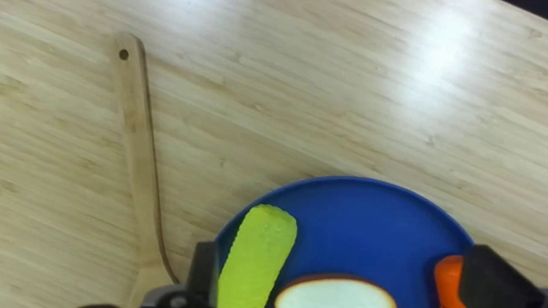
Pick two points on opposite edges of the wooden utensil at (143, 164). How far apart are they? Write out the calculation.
Real size ~ 20.8 cm
Opposite edges: (135, 37), (152, 289)
Apparent size = sqrt((152 - 135)**2 + (289 - 37)**2) = 253 px
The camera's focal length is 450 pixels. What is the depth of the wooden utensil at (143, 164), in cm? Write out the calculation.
Distance = focal length * real size / apparent size = 450 * 20.8 / 253 = 37.0 cm
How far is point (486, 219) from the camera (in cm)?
35.4
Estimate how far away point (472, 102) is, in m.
0.33
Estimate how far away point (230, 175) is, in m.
0.37
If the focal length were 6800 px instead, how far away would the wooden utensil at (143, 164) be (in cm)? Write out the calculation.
Distance = focal length * real size / apparent size = 6800 * 20.8 / 253 = 559.1 cm
